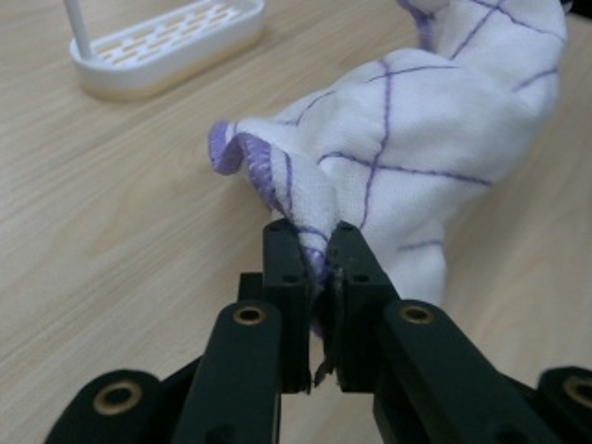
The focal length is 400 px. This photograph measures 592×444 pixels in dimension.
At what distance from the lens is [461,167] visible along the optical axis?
0.147 meters

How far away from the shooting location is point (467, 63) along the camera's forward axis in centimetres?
16.4

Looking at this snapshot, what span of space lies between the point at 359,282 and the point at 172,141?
0.203 m

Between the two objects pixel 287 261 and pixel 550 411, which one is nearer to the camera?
pixel 550 411

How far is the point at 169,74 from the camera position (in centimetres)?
27.7

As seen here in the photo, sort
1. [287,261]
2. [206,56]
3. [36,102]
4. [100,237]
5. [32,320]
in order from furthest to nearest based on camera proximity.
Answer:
[206,56] → [36,102] → [100,237] → [32,320] → [287,261]

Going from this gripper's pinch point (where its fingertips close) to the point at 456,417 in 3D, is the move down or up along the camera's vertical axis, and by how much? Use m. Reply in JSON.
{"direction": "down", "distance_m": 0.017}

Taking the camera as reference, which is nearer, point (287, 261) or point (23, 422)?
point (287, 261)

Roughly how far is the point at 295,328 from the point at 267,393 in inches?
0.99

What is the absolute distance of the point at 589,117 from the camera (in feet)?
1.054

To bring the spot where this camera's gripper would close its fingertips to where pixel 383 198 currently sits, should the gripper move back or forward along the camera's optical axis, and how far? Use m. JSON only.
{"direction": "forward", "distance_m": 0.018}

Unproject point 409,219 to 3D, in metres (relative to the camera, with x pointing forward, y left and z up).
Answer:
(0.137, -0.038, 0.001)

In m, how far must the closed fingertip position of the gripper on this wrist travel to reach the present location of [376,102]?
0.058

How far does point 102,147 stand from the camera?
238 millimetres

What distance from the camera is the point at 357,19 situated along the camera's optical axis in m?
0.388

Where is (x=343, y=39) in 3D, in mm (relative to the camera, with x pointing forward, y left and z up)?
(357, -42, 162)

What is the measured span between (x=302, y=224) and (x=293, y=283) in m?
0.025

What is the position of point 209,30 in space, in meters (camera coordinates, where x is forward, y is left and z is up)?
(0.291, 0.064, 0.142)

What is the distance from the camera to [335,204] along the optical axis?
0.369 ft

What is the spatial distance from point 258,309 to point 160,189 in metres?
0.170

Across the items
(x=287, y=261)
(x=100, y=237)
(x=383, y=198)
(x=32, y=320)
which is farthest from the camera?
(x=100, y=237)

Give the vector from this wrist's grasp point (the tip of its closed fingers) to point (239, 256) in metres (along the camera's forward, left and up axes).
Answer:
(0.088, 0.033, -0.011)

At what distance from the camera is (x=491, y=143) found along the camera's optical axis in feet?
0.476

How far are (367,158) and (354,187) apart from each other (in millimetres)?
12

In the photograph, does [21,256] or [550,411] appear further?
[21,256]

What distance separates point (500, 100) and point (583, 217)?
15.3 centimetres

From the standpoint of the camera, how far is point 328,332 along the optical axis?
8.8 cm
